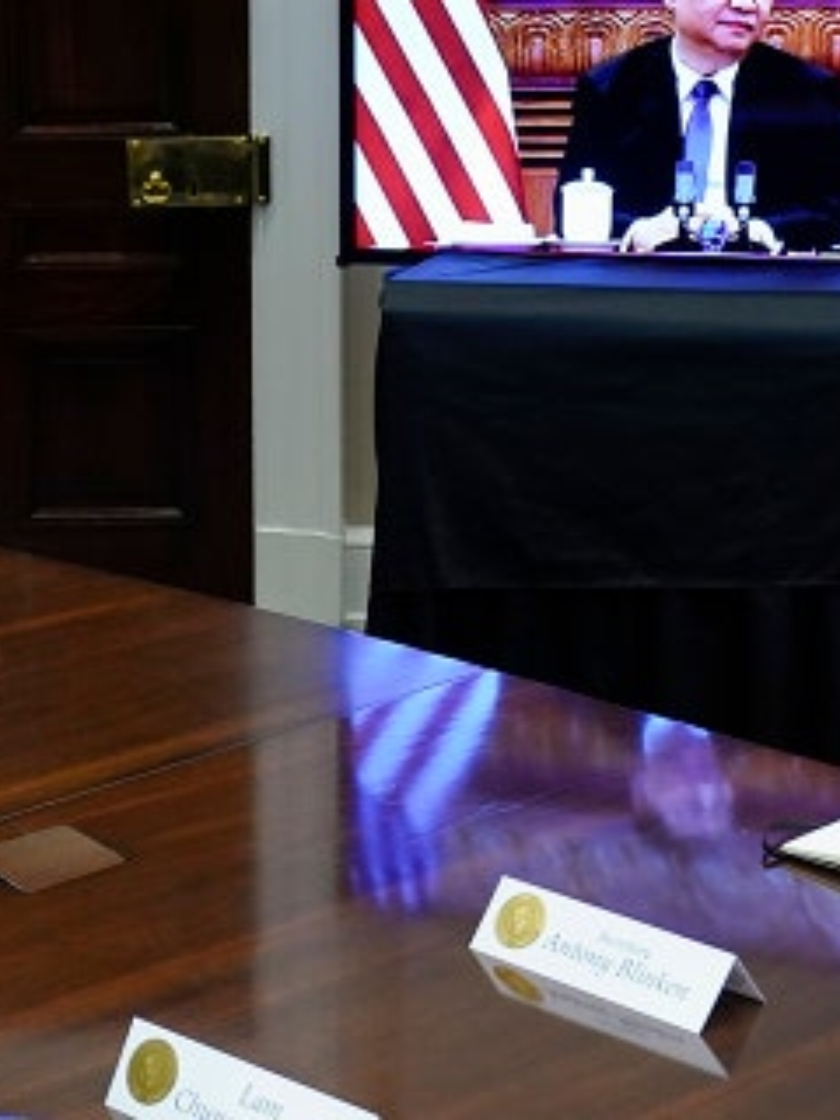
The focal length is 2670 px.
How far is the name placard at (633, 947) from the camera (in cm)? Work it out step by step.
Opposite edges: (488, 900), (762, 1000)
True span: about 21.4 cm
Span in pixels = sqrt((762 - 488)^2 + (1000 - 900)^2) = 292 px
Distance from the camera = focal length * true span / span in pixels = 2670 * 21.4 / 292 = 195.7 cm
